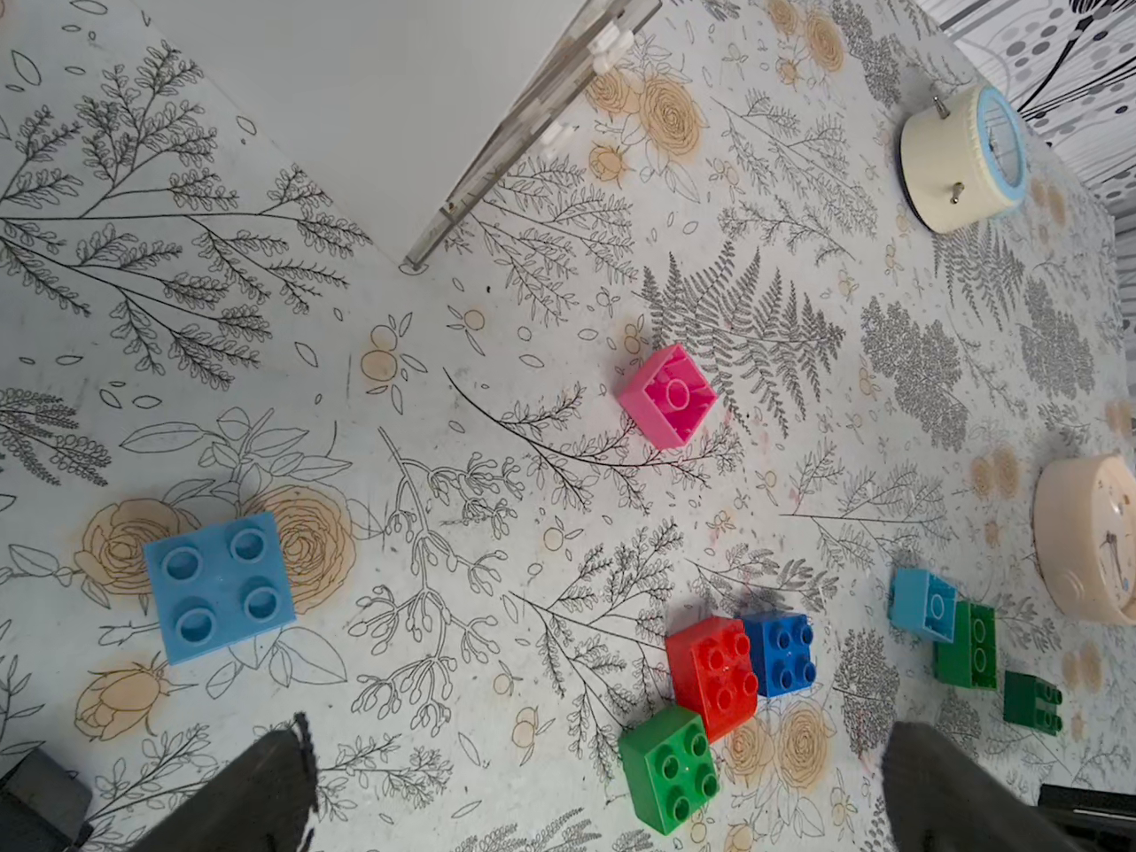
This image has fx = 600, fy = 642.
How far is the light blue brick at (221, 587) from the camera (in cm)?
16.0
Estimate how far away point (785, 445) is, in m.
0.331
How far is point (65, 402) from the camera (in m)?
0.171
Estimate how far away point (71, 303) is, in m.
0.175
